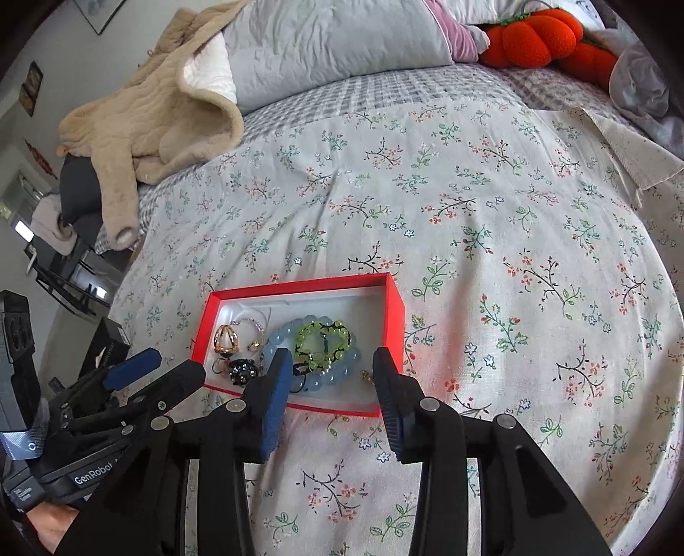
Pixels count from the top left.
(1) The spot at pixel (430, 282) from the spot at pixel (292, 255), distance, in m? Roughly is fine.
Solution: They're about 0.16 m apart.
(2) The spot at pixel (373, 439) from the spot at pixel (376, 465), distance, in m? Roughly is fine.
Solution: They're about 0.02 m apart.
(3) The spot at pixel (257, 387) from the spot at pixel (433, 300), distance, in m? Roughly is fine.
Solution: They're about 0.17 m apart.
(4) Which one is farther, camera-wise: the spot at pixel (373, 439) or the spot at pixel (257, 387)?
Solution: The spot at pixel (373, 439), I'd say.
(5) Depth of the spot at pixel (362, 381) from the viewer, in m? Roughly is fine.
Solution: Somewhere near 0.16 m.
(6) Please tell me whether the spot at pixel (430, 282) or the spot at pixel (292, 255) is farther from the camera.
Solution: The farther one is the spot at pixel (292, 255).
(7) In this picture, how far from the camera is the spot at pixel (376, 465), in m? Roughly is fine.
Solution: About 0.16 m.
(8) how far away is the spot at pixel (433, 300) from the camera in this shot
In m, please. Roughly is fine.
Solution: Estimated at 0.21 m.
